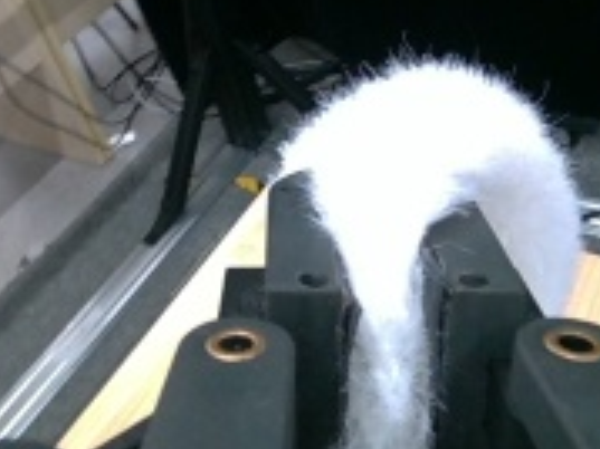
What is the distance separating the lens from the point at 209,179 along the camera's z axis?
1708mm

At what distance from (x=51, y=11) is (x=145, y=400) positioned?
49.66 inches

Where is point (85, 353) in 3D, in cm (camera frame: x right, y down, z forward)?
(-41.2, 24.7, 140.4)

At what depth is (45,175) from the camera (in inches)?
72.24

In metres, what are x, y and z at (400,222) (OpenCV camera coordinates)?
(0.013, 0.000, 0.094)

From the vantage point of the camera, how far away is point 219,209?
1.628 meters

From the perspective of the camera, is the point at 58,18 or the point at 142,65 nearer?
the point at 58,18

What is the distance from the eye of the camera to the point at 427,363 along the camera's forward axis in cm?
8.6

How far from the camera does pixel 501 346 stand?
0.265 ft

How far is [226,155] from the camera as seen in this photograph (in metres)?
1.754

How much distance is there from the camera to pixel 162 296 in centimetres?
147.0

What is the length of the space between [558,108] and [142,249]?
0.917 m

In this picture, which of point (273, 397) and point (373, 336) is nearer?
point (273, 397)

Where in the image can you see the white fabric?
(417, 206)

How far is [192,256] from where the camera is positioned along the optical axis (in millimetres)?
1542

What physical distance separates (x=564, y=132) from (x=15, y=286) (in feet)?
4.014
